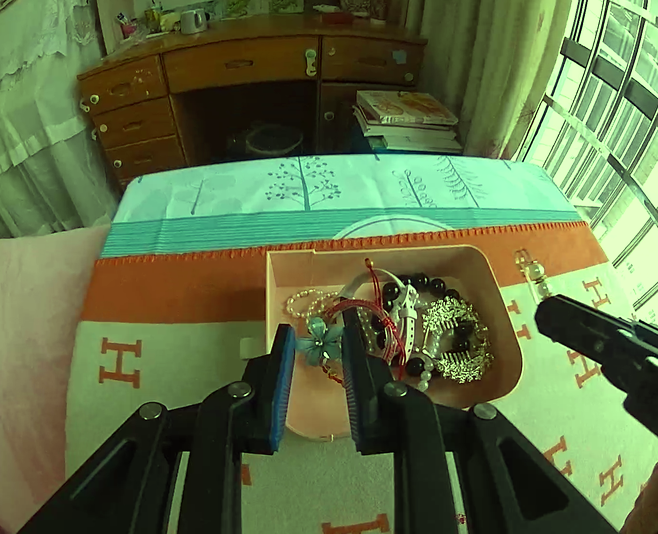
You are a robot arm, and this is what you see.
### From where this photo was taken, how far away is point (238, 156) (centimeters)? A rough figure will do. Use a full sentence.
The range from the camera to point (238, 156) is 109 centimetres.

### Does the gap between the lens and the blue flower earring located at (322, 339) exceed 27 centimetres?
nope

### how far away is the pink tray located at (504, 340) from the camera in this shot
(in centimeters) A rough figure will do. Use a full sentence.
The picture puts the pink tray located at (504, 340) at a depth of 19 centimetres.

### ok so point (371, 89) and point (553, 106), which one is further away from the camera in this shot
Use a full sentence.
Ranking point (371, 89) and point (553, 106) by depth, the farther comes out as point (371, 89).

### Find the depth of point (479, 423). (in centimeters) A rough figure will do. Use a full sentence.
The distance from the camera to point (479, 423) is 6 centimetres.

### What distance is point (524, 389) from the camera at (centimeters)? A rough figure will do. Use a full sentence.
In camera coordinates, point (524, 389) has a depth of 20 centimetres.

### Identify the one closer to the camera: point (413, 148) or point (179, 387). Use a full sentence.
In the comparison between point (413, 148) and point (179, 387), the closer to the camera is point (179, 387).

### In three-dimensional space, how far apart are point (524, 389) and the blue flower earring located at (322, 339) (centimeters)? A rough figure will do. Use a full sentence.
Measured in 3D, the distance from point (524, 389) to the blue flower earring located at (322, 339) is 20 centimetres.

